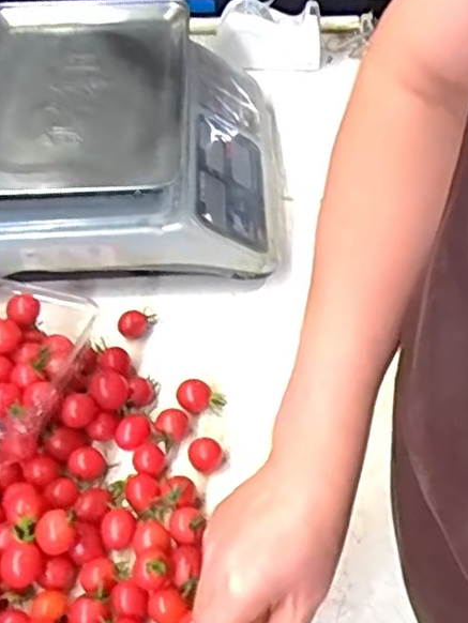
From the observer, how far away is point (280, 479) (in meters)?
0.419

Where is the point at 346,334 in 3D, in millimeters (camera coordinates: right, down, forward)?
(63, 13, 405)

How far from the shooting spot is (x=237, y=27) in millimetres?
903

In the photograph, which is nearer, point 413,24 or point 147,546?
point 413,24

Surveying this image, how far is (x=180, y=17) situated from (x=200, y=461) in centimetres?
49.3

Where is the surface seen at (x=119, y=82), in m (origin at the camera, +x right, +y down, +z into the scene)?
(-0.118, -0.236, 0.732)

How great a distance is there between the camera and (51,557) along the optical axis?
506mm

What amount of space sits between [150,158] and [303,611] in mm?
395

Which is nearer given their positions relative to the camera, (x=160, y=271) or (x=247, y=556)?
(x=247, y=556)

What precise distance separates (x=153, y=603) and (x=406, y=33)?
395 mm

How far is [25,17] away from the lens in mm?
789

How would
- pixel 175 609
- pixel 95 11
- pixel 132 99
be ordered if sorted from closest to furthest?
1. pixel 175 609
2. pixel 132 99
3. pixel 95 11

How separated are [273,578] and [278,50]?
2.367 ft

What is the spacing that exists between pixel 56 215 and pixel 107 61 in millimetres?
211

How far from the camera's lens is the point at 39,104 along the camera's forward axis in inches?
27.44

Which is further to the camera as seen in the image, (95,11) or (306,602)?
(95,11)

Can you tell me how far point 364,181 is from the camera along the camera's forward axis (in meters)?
0.396

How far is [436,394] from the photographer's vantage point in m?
0.294

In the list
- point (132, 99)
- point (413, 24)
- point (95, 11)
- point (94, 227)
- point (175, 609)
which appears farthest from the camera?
point (95, 11)

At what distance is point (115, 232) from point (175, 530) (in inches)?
10.29

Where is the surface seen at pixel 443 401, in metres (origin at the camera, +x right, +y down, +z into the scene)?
(0.083, 0.036, 0.287)

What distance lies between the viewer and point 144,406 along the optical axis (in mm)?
615

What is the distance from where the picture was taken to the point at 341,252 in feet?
1.329
